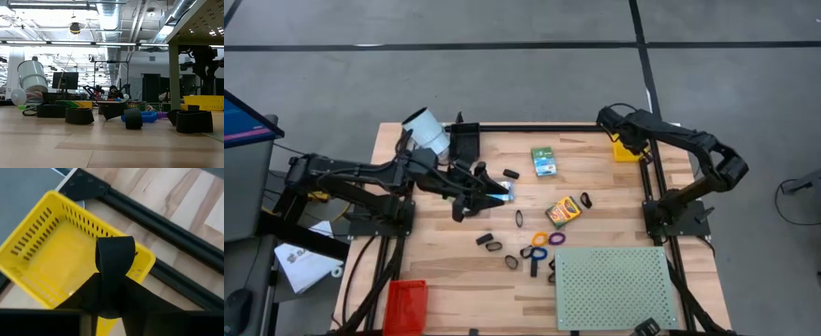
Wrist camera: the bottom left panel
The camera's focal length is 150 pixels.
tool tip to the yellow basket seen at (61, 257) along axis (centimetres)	11.2
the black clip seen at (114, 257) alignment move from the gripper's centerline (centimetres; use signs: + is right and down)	(0.0, -2.6)
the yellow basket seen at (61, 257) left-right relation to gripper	left
